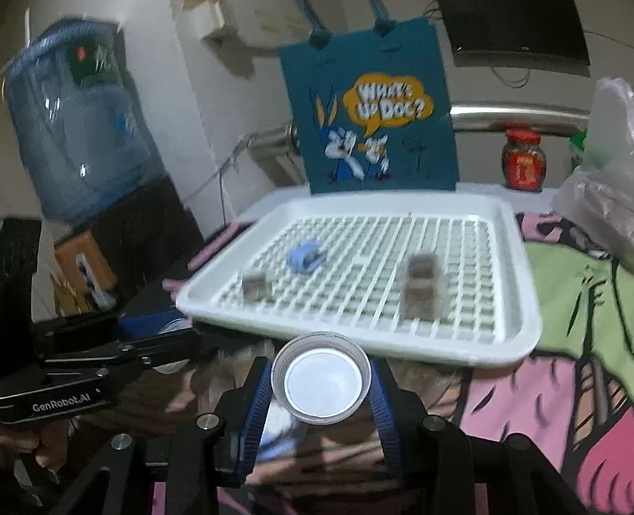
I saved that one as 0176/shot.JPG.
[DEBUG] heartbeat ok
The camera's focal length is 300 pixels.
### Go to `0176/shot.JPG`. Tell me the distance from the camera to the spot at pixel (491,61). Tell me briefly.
Estimated at 105.0 cm.

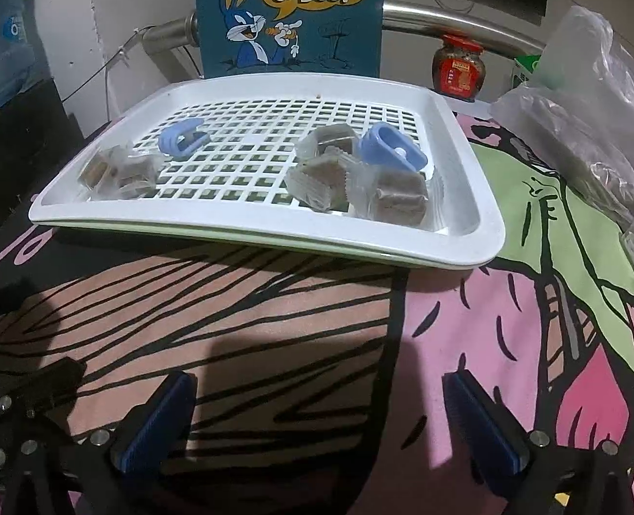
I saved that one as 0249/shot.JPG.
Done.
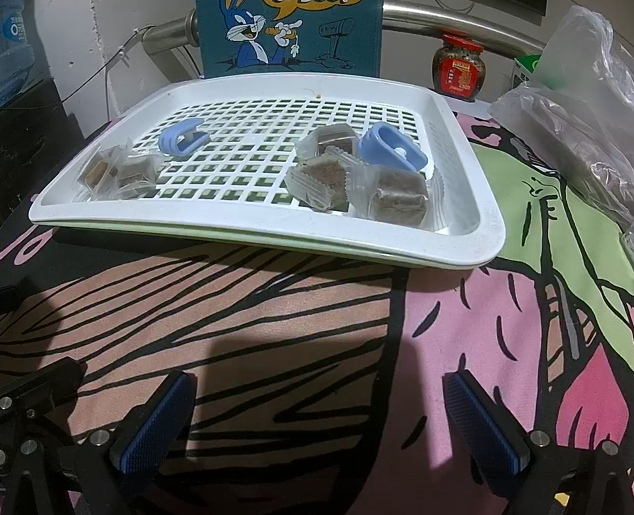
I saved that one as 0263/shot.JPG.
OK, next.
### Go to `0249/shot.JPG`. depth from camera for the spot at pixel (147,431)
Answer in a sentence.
That's 6.4 cm.

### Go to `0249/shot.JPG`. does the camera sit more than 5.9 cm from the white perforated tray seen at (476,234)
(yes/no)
Yes

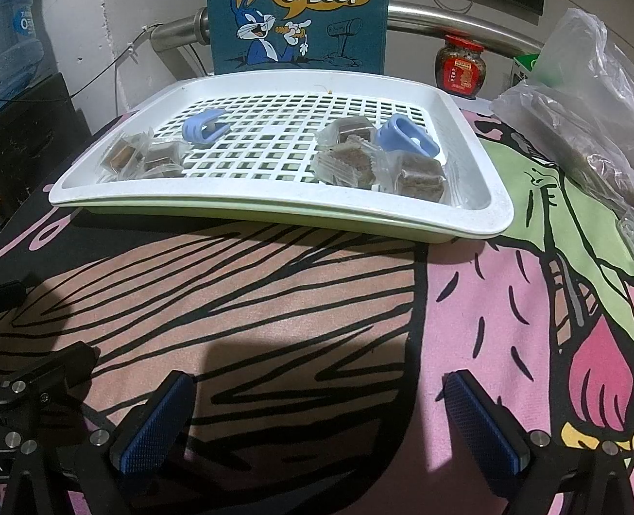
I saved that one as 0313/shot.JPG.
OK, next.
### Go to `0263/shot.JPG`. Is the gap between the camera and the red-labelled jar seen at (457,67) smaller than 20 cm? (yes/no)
No

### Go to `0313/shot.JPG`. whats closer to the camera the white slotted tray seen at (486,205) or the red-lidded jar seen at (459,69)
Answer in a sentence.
I'd say the white slotted tray.

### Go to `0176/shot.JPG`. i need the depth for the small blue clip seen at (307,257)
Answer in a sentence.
I'd say 29.7 cm.

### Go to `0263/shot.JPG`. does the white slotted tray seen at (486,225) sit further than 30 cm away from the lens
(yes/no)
No

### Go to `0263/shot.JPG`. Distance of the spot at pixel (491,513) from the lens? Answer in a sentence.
The spot at pixel (491,513) sits about 6.6 cm away.

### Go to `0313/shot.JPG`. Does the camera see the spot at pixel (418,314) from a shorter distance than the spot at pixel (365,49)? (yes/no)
Yes

